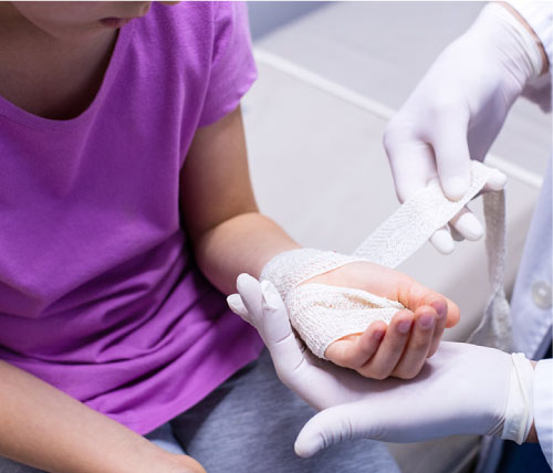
The white latex glove at (389, 402) appears at a camera distance of 68.2 cm.
